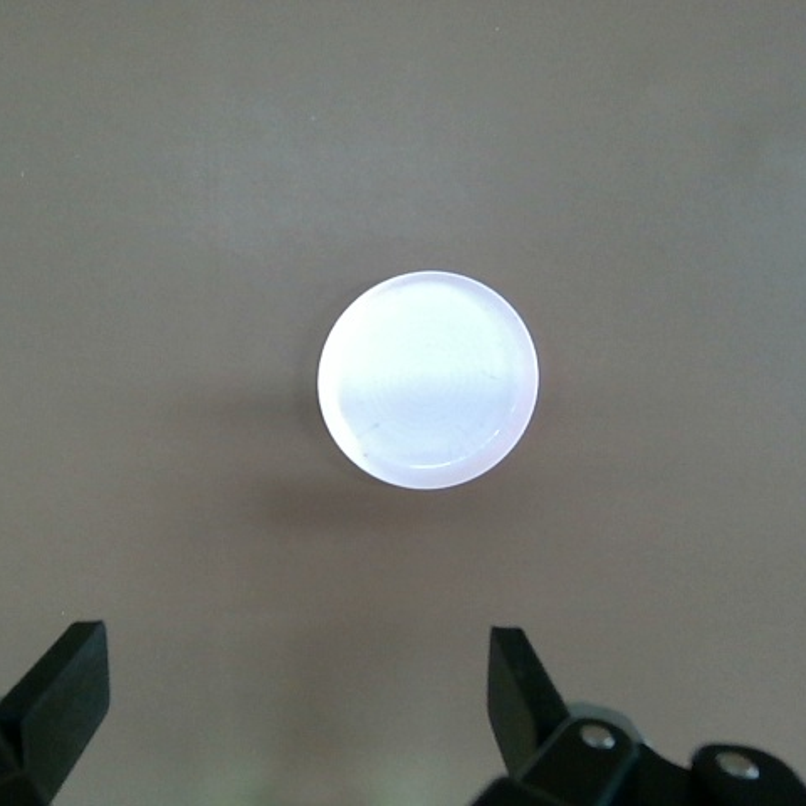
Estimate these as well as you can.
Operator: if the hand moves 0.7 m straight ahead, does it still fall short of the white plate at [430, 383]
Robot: no
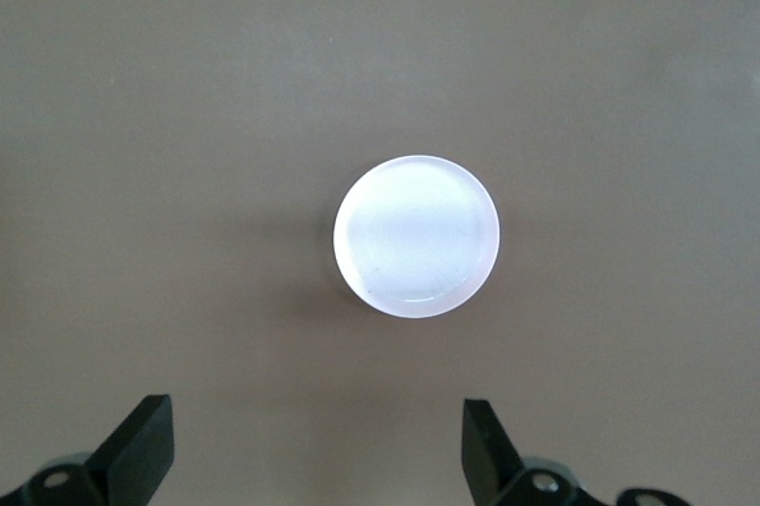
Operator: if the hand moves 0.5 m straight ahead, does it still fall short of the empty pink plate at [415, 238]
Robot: no
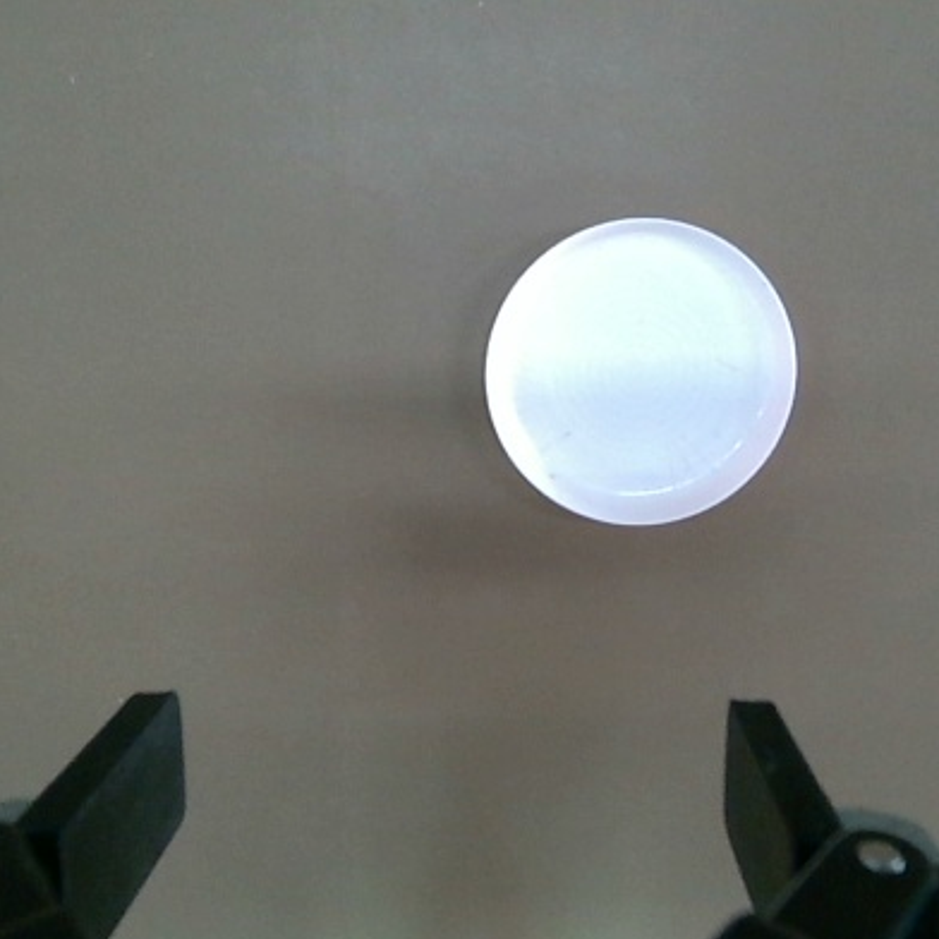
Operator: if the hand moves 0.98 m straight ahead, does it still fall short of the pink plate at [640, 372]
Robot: no
